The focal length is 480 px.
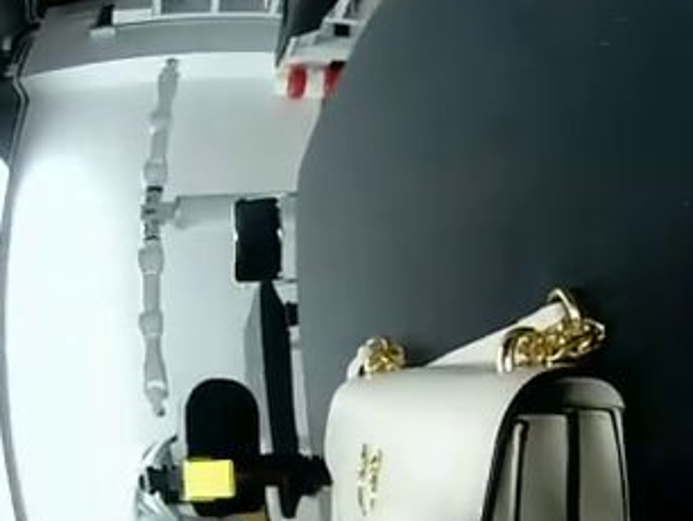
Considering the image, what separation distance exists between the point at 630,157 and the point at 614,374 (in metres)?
0.075

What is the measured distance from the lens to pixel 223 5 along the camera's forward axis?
3301mm

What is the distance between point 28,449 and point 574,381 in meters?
3.277

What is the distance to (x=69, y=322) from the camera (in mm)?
2654

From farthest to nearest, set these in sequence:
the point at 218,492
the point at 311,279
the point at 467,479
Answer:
the point at 311,279 > the point at 218,492 > the point at 467,479

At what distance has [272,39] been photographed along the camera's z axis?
3376 mm

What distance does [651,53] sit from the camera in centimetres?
12.7

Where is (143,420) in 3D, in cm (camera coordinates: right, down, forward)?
(-125.1, 86.6, 258.9)

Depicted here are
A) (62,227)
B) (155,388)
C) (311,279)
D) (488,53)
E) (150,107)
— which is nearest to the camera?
(488,53)

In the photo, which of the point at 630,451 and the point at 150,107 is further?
the point at 150,107

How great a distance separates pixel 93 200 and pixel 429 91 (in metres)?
3.143

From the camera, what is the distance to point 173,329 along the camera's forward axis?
2.767m

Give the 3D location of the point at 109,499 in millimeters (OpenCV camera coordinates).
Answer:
(-1525, 1315, 2418)

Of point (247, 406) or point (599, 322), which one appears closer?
point (599, 322)

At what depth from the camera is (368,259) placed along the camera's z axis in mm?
402

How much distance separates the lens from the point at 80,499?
2.386 m

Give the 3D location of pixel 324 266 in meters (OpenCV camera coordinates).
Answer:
(-0.025, 0.006, 0.564)

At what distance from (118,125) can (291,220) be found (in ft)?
6.772

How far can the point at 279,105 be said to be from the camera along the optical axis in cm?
348.6

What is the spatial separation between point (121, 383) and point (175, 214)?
1.193 metres

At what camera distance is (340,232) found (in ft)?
1.617

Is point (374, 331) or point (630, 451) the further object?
point (374, 331)

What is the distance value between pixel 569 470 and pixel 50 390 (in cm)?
316.1
